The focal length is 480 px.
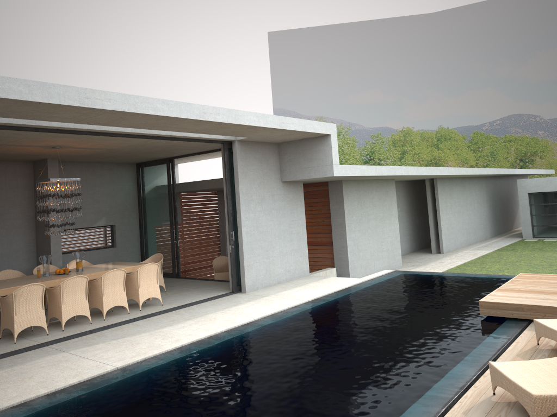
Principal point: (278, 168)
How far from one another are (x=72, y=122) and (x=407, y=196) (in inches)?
615

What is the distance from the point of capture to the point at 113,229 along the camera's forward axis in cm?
1333

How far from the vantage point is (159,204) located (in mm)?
13323

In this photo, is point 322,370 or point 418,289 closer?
point 322,370

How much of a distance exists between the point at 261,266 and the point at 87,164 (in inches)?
224

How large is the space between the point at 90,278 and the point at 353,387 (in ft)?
19.7

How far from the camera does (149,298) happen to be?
9965 mm

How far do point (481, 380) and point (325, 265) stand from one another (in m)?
9.47

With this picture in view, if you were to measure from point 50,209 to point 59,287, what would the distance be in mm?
1771

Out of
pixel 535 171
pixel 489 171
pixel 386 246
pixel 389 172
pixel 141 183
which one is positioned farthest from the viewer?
pixel 535 171

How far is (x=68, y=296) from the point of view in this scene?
8004 millimetres

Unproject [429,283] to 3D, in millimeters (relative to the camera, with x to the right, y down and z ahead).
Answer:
(3120, 2371, 9901)

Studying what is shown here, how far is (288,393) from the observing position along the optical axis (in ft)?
15.6

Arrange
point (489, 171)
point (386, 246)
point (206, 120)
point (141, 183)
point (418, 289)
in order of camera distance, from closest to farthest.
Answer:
point (206, 120) → point (418, 289) → point (141, 183) → point (386, 246) → point (489, 171)

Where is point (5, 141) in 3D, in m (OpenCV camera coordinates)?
(-4.80, -0.46, 8.45)

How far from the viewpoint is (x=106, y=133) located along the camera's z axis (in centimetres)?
820

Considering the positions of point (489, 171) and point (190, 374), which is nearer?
point (190, 374)

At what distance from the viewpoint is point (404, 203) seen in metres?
19.9

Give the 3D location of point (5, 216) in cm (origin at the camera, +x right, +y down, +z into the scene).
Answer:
(-633, 112, 1113)

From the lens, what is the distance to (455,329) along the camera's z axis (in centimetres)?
651

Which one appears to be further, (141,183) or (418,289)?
(141,183)

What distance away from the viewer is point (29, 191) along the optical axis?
11591 millimetres

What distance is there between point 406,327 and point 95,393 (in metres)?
4.11
